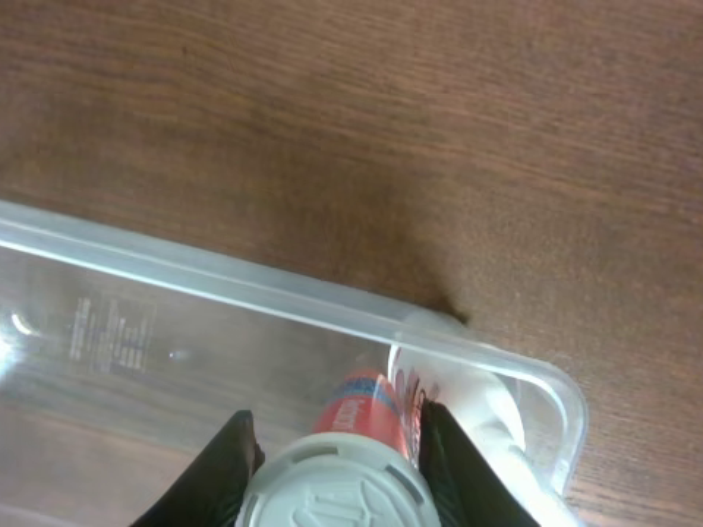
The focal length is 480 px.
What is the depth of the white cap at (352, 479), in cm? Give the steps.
Physical size ~ 2.8 cm
Edge pixels: (252, 479), (422, 479)
Size in the image = 422 - 252 = 170 px
Depth = focal length * physical size / size in the image = 480 * 2.8 / 170 = 7.9 cm
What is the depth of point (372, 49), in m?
0.234
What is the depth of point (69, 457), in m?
0.273
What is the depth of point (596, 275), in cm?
24.6
